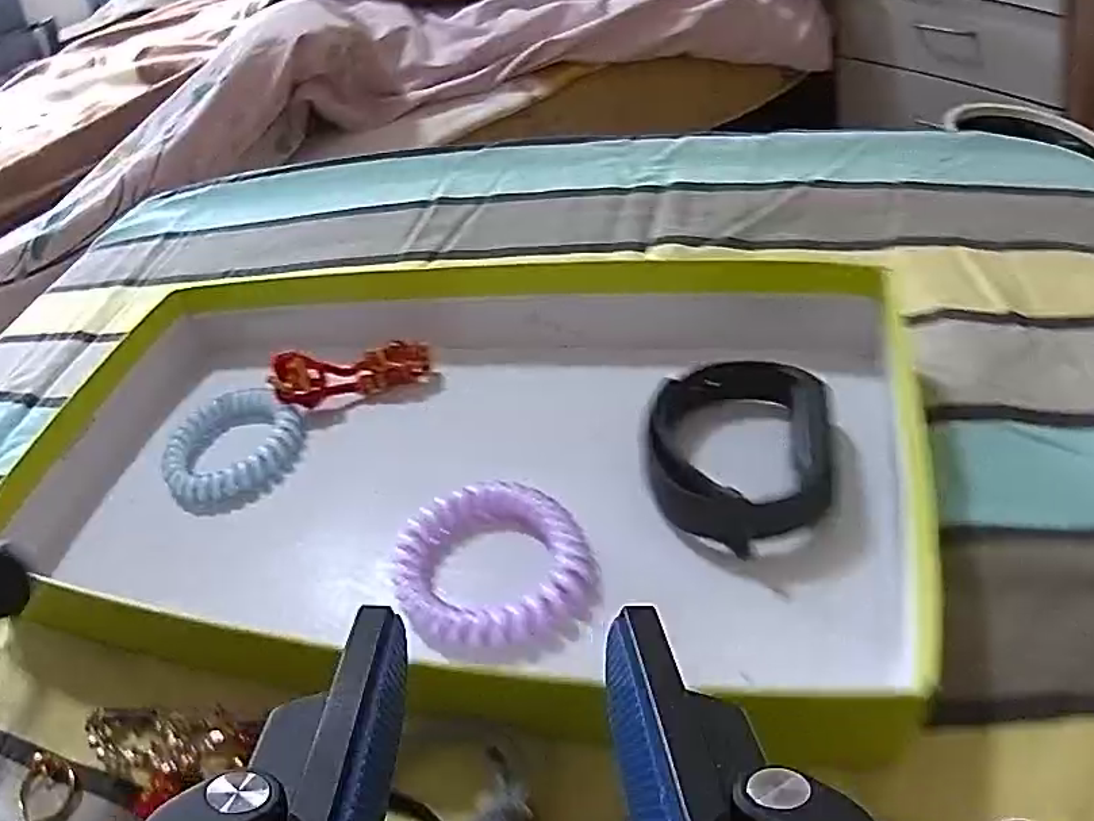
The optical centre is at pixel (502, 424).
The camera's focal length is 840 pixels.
1. Provide the 3D position vector of the red charm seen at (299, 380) in the camera's frame, axes x right, y down, z forward, in centimetres.
(-7.0, -1.6, 28.5)
2. Using a camera-centered coordinate system with x right, y down, z forward, where is the purple coil, in centimetres?
(-0.6, 2.4, 23.6)
